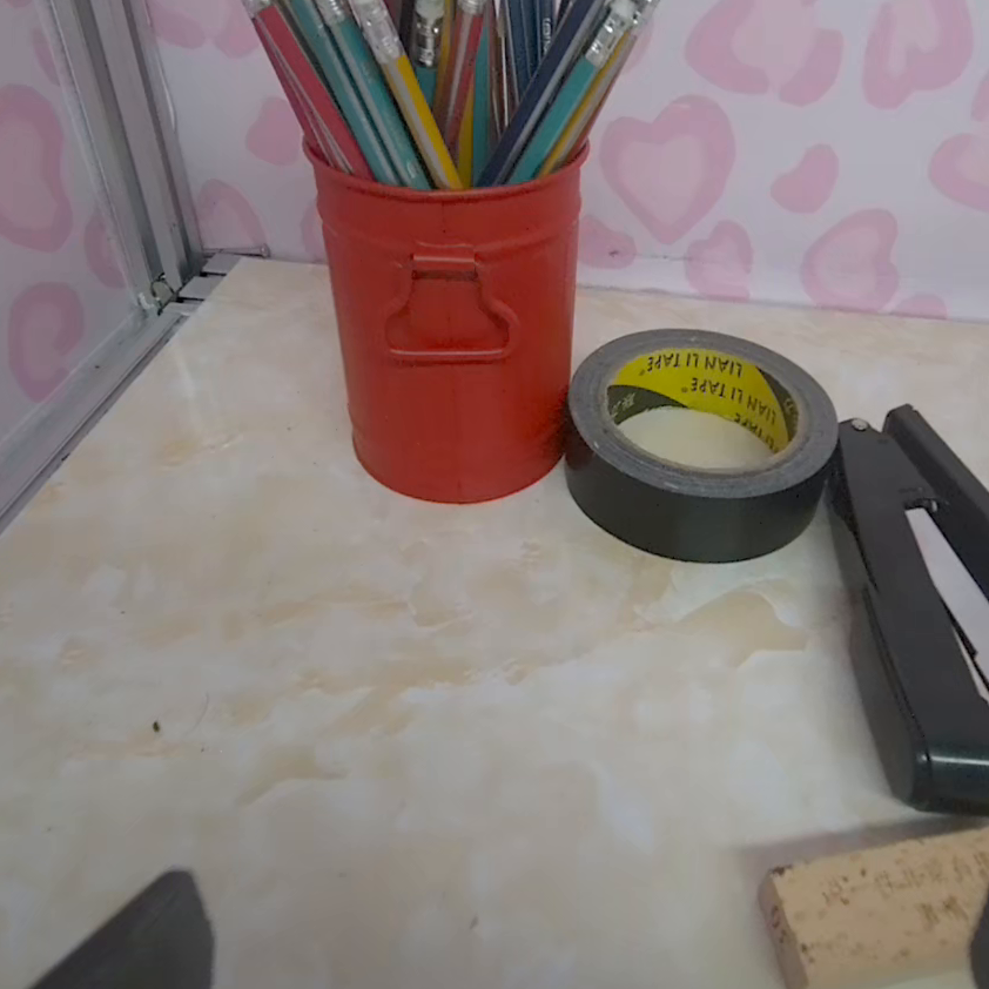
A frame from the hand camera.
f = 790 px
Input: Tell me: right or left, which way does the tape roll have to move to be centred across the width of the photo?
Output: left
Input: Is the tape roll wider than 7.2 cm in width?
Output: yes
